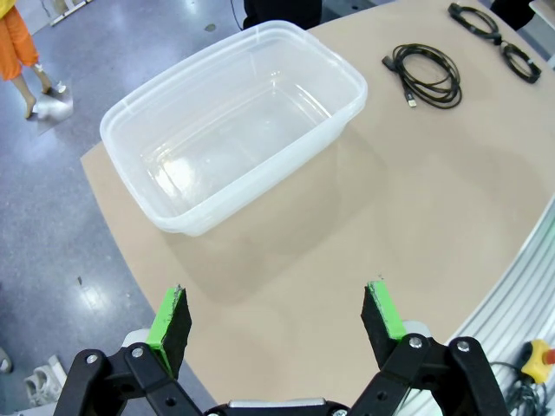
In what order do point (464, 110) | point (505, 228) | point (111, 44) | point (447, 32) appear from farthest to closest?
point (111, 44) > point (447, 32) > point (464, 110) > point (505, 228)

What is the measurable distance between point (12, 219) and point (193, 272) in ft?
5.737

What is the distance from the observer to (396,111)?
20.32 inches

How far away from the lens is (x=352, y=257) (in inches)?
16.85

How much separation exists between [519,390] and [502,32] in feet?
3.153

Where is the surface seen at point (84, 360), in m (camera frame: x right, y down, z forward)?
(-0.063, 0.048, 0.082)

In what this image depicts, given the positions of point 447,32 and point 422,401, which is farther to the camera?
point 447,32

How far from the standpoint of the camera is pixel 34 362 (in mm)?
1145

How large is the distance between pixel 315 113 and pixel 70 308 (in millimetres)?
1460

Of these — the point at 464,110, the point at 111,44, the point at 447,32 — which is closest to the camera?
the point at 464,110

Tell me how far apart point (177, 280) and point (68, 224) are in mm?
1368

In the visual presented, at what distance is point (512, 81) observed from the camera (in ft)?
1.879

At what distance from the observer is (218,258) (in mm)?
425

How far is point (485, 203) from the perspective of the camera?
46.1 centimetres

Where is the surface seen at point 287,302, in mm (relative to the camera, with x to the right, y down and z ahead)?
(15, 119, 407)

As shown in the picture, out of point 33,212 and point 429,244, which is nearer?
point 429,244

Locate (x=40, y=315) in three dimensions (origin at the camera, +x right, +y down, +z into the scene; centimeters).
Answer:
(-121.8, 52.4, 123.4)

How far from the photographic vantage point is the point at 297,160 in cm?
42.8

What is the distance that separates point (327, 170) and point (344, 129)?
85 millimetres

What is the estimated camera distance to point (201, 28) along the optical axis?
1.842 m

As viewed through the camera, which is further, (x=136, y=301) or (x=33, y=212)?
(x=33, y=212)

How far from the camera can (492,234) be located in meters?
0.442

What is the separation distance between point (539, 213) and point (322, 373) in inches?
19.84
